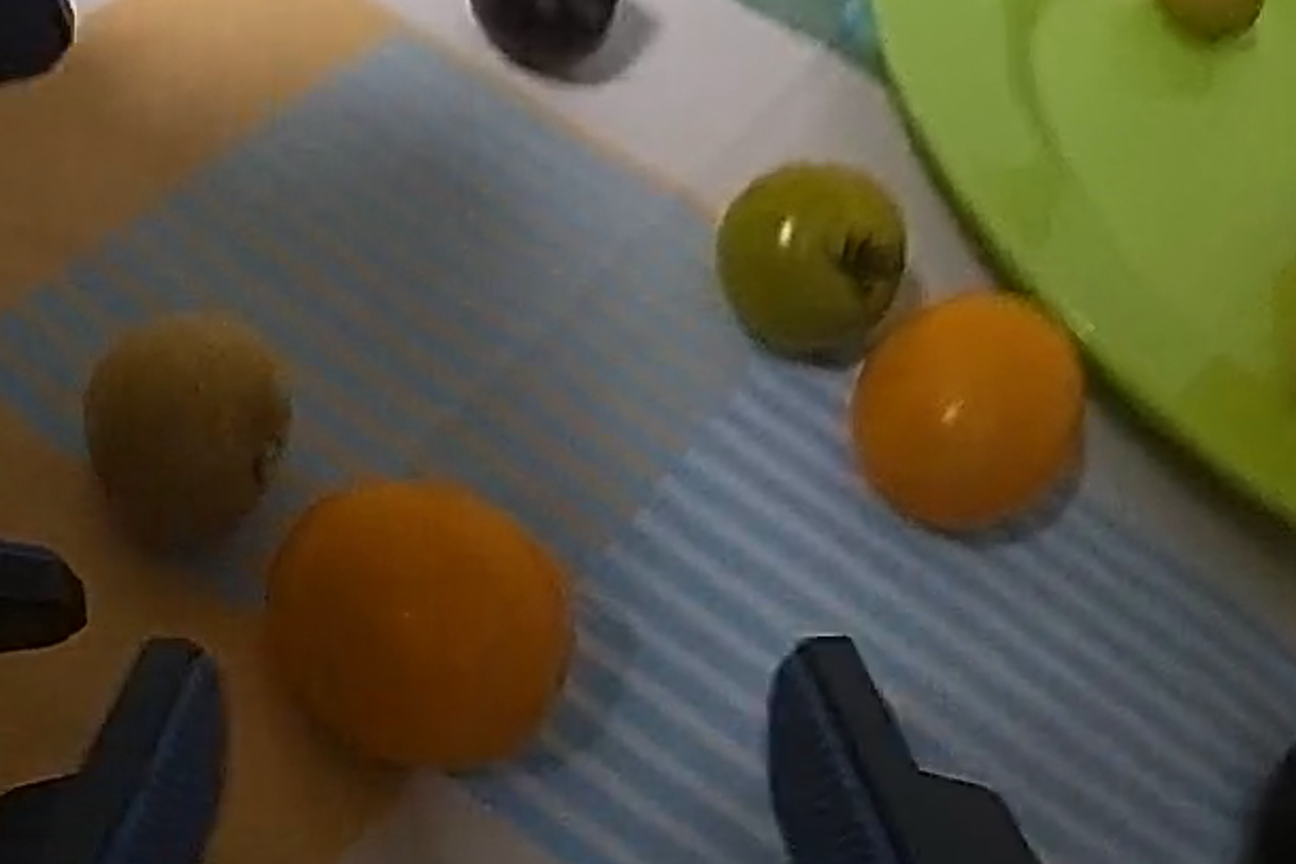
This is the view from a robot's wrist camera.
Query: To centre the orange at (411,613) in the photo, should the orange at (411,613) be slid left or right, as seen from the camera?
Result: right
Query: Should the operator aim the camera further left or right to push the green plate at (1156,181) out of the frame sooner?
Result: left
